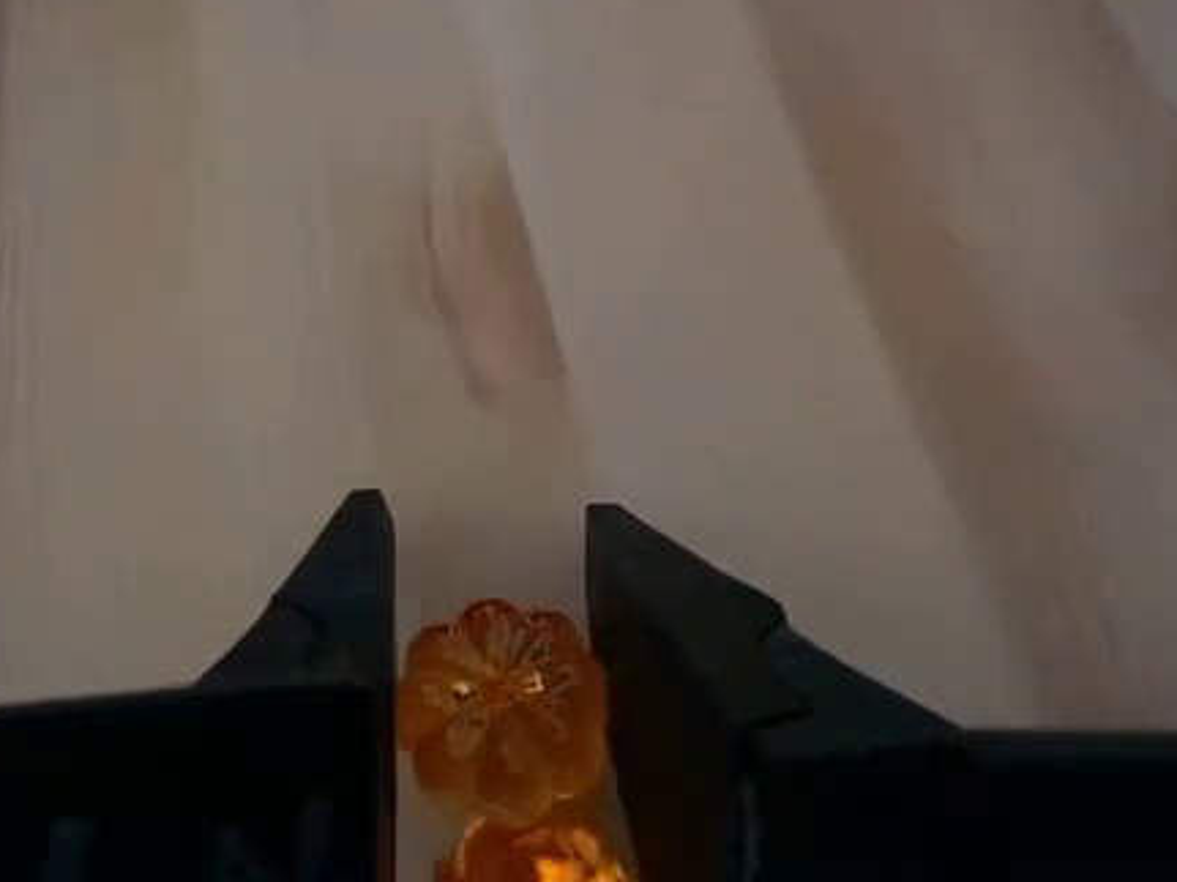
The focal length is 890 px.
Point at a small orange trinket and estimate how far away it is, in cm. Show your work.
Pixel: (503, 705)
Edge pixels: (501, 602), (501, 823)
Size in pixels = 823 − 602 = 221 px
Real size ≈ 2.2 cm
Distance = focal length × real size ÷ size in pixels = 890 × 2.2 ÷ 221 = 8.9 cm
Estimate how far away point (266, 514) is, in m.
0.124
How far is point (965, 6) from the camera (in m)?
0.133
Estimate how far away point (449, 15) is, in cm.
15.0
